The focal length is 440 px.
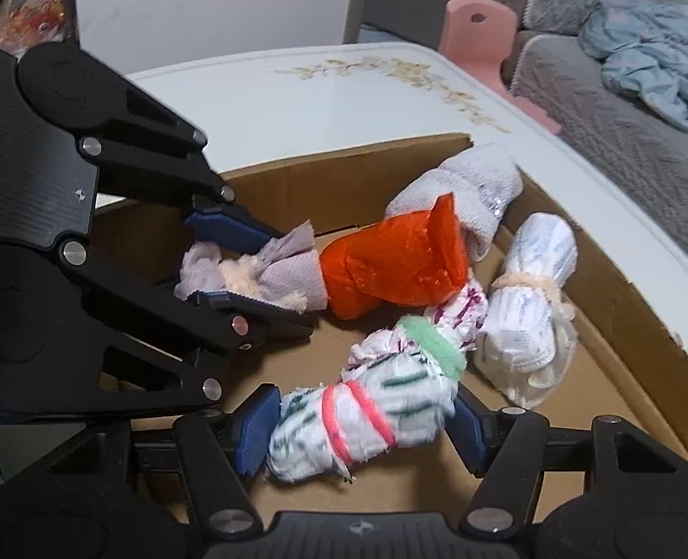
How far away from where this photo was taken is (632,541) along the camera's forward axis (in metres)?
0.042

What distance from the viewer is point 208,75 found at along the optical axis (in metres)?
0.380

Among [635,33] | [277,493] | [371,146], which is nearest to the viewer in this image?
[277,493]

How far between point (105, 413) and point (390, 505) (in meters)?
0.111

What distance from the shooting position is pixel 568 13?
3.267 feet

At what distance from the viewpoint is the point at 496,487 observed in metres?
0.064

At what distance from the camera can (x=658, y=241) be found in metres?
0.299

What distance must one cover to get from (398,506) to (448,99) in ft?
1.217

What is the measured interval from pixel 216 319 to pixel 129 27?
3.895ft

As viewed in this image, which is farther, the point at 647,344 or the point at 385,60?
the point at 385,60

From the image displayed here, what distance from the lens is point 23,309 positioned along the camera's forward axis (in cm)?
8.7

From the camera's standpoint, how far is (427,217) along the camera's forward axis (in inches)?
6.67

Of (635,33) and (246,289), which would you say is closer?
(246,289)

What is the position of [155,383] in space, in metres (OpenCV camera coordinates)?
(-0.055, 0.030, 0.117)

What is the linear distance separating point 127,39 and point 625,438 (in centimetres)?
129.8

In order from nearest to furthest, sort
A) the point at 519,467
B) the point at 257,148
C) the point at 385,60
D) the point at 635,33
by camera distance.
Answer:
1. the point at 519,467
2. the point at 257,148
3. the point at 385,60
4. the point at 635,33

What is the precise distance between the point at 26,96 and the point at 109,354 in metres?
0.085

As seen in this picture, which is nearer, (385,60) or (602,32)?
(385,60)

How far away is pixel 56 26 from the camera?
3.368 ft

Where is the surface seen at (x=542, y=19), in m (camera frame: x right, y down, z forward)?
(0.549, -0.736, 0.982)

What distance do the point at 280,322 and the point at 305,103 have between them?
0.828 feet

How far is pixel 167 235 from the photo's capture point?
7.44 inches

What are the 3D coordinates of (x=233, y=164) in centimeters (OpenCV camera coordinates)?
(-7.7, -8.0, 28.9)
